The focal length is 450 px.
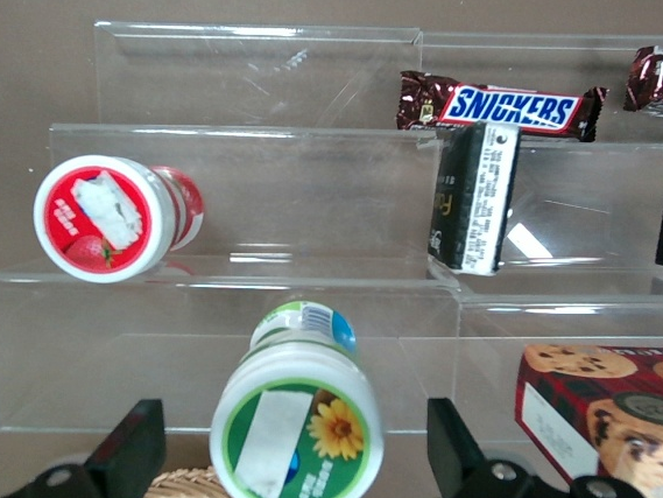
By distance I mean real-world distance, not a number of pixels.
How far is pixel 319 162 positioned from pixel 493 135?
10.4cm

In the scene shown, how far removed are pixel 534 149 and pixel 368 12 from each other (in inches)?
6.36

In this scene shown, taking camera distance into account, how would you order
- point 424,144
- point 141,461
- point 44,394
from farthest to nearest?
point 424,144, point 44,394, point 141,461

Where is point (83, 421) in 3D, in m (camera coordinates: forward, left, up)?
(0.219, 0.123, -0.086)

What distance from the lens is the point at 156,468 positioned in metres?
0.134

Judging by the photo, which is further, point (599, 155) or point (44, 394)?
point (599, 155)

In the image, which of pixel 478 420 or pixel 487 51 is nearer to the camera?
pixel 478 420

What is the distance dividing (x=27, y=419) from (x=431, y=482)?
317 millimetres

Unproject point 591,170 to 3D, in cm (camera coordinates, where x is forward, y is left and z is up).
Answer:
(34.3, -19.8, 6.0)

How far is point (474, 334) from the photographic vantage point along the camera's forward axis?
225 mm

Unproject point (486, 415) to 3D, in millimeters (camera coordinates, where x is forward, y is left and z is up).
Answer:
(228, -79, -85)

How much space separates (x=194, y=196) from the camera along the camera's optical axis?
257 millimetres

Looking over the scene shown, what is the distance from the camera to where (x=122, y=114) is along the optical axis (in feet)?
1.128

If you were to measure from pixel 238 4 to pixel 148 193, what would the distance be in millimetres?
222

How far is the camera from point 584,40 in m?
0.349

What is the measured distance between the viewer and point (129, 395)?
0.722 ft

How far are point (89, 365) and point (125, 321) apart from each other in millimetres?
29

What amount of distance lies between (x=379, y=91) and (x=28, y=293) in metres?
0.269

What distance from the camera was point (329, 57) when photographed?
1.129 feet

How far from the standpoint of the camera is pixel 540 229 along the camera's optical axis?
0.347 m

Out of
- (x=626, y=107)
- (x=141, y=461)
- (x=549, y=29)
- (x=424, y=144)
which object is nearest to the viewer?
(x=141, y=461)

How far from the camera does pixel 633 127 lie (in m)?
0.354
